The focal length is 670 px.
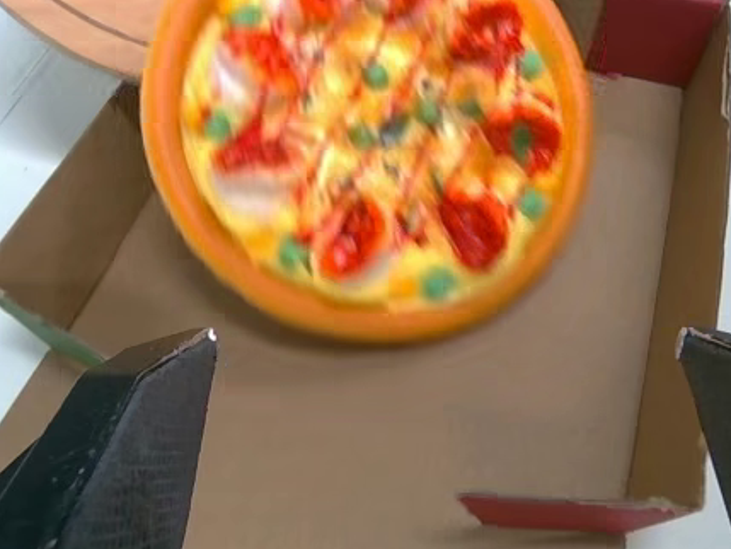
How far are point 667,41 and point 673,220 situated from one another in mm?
87

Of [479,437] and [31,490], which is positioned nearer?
[31,490]

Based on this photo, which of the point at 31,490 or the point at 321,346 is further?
the point at 321,346

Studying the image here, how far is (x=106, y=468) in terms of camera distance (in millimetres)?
64

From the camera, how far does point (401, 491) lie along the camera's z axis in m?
0.226

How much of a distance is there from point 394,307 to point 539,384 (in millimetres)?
62

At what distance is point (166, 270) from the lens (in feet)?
0.912

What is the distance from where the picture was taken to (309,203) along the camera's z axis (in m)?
0.243

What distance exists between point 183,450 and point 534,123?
0.669ft

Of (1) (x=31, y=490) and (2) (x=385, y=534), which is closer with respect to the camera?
(1) (x=31, y=490)

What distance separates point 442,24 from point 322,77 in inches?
1.98

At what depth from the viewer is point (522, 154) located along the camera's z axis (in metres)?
0.251

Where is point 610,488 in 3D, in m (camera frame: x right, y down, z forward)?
(0.082, 0.072, 0.220)

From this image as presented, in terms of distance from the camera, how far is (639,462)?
217mm

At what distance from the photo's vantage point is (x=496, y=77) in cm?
25.5

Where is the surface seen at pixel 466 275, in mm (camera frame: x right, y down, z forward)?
(36, 0, 239)

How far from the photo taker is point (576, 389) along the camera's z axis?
0.243 m
